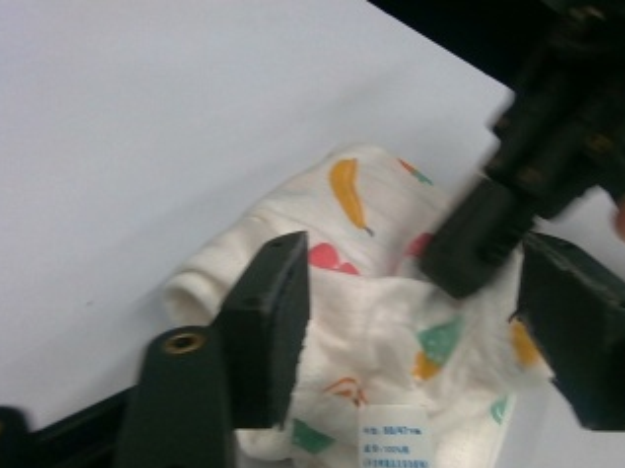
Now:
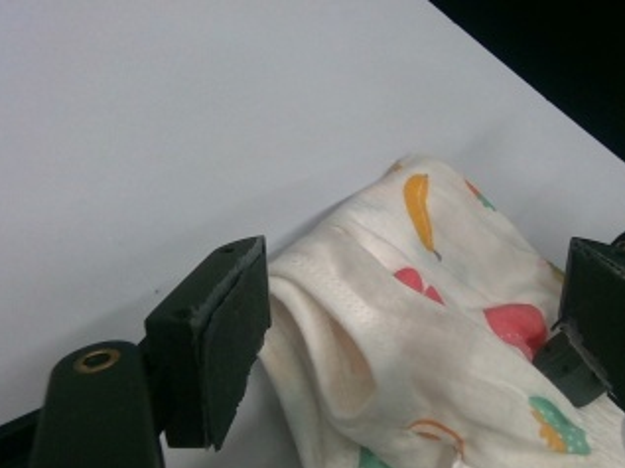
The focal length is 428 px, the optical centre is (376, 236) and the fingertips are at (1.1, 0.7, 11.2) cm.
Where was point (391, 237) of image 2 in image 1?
[313, 220]
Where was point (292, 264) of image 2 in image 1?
[202, 256]
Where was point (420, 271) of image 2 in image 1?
[338, 246]
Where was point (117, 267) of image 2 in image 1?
[47, 285]
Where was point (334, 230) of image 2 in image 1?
[250, 219]
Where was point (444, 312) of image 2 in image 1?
[359, 283]
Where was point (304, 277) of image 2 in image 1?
[211, 266]
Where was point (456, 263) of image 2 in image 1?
[389, 236]
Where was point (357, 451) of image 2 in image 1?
[292, 423]
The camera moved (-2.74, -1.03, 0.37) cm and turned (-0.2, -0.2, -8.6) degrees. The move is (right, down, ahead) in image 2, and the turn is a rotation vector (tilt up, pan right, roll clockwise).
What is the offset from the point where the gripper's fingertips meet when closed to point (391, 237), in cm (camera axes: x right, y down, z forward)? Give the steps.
Same point in image 1: (313, 220)
Lens distortion: small
With the camera's turn undone = (313, 220) rotated by (0.2, 0.2, 8.6) degrees = (318, 209)
Disparity in x = 318 - 391 = -73 px
Pixels from centre = 318 - 376 = -58 px
Depth = (focal length * move right - pixels from centre * move ahead) / disparity = (428 * (-2.74) - (-58) * 0.37) / (-73) = (-1172.72 - (-21.46)) / (-73) = -1151.26 / (-73) = 15.8 cm
Right of the camera = (x - centre x) * depth / focal length = (391 - 376) * 15.8 / 428 = 0.6 cm
Down from the camera = (y - centre y) * depth / focal length = (237 - 236) * 15.8 / 428 = 0.0 cm
From the fingertips = (right, down, depth) - fingertips = (0.6, 0.0, 15.8) - (1.1, 0.7, 11.2) = (-0.5, -0.7, 4.6) cm
Is that point where the fingertips would close? no
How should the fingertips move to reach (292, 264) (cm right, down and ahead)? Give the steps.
Same point in image 1: (202, 256)
Lens distortion: small
With the camera's turn undone = (202, 256) rotated by (0.2, 0.2, 8.6) degrees = (203, 228)
Disparity in x = 203 - 292 = -89 px
Pixels from centre = 203 - 376 = -173 px
Depth = (focal length * move right - pixels from centre * move ahead) / disparity = (428 * (-2.74) - (-173) * 0.37) / (-89) = (-1172.72 - (-64.01)) / (-89) = -1108.71 / (-89) = 12.5 cm
Right of the camera = (x - centre x) * depth / focal length = (292 - 376) * 12.5 / 428 = -2.5 cm
Down from the camera = (y - centre y) * depth / focal length = (264 - 236) * 12.5 / 428 = 0.8 cm
From the fingertips = (right, down, depth) - fingertips = (-2.5, 0.8, 12.5) - (1.1, 0.7, 11.2) = (-3.6, 0.1, 1.3) cm
Is that point where the fingertips would close? maybe
